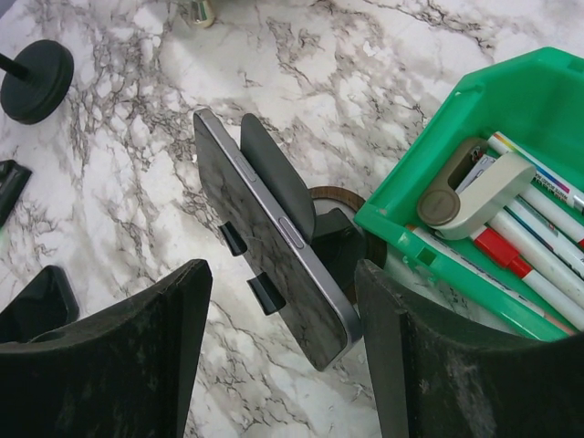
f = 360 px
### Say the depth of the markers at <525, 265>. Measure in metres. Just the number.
0.207

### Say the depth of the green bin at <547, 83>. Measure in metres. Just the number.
0.180

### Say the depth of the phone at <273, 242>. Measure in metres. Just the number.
0.164

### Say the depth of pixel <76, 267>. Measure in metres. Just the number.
0.358

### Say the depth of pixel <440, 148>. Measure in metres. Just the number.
0.213

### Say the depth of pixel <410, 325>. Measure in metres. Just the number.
0.080

